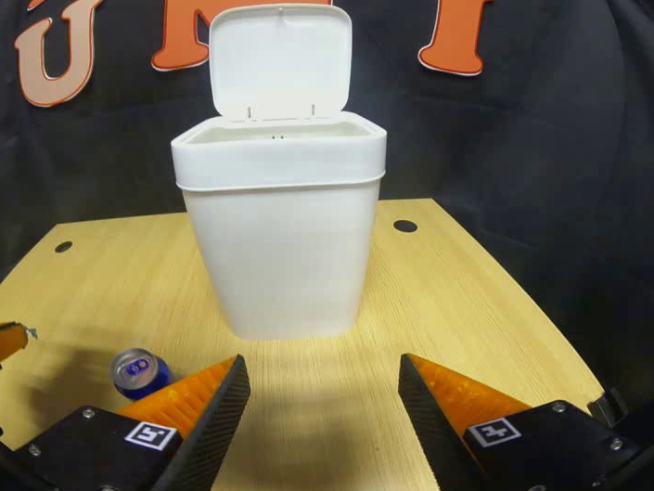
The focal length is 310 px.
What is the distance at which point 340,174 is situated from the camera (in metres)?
0.230

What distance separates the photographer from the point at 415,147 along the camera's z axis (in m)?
0.591

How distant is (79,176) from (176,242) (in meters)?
0.330

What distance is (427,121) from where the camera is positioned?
1.778 ft

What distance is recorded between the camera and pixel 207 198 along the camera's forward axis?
0.231m

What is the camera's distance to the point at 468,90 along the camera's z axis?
1.602ft

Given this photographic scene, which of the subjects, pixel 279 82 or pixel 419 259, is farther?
pixel 419 259

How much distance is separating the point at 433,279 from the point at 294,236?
0.980ft

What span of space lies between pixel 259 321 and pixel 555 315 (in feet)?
2.819

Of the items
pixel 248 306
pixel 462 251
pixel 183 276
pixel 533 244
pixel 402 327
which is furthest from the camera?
pixel 533 244

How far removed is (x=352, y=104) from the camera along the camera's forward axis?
50.3 cm

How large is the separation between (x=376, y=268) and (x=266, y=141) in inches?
13.41

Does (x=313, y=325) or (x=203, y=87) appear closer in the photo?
(x=313, y=325)

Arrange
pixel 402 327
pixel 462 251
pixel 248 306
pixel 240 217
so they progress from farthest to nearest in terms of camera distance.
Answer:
pixel 462 251 → pixel 402 327 → pixel 248 306 → pixel 240 217

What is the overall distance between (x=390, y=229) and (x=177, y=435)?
57.4 centimetres

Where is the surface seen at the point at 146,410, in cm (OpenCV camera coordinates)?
(-6.9, 7.4, 8.2)

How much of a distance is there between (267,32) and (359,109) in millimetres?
269

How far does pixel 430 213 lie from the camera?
0.674 meters

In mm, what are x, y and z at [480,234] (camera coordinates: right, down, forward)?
(414, -31, 728)

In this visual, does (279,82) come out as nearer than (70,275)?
Yes

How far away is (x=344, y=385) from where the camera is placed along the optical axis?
30.5 cm

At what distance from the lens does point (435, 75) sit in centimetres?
46.4

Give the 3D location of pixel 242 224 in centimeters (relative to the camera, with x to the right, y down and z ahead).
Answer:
(-7.3, -2.1, 25.0)
